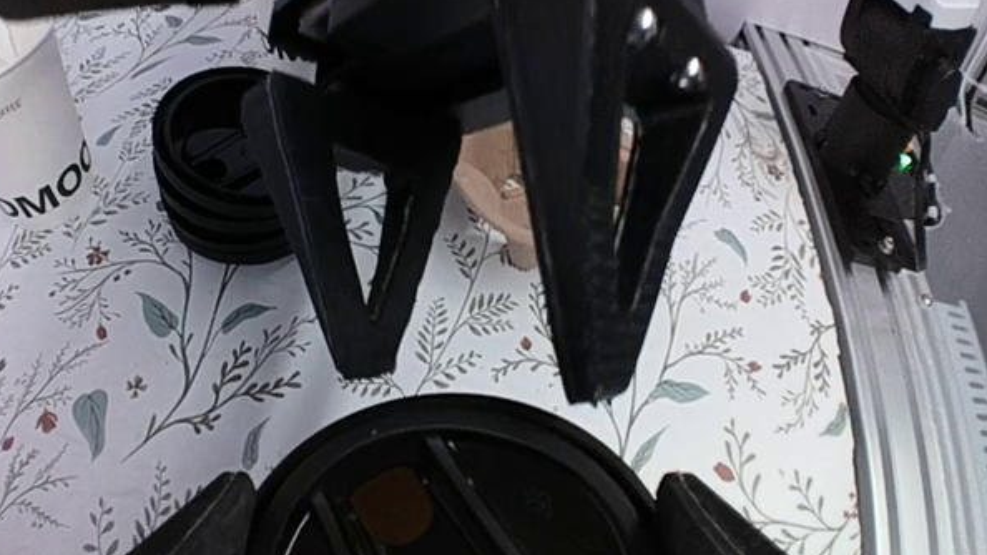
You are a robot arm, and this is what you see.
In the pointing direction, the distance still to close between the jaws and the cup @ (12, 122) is 152 mm.
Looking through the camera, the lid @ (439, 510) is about 93 mm away.
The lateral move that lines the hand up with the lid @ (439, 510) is 3 mm to the left.
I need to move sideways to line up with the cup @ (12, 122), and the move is 217 mm to the left.
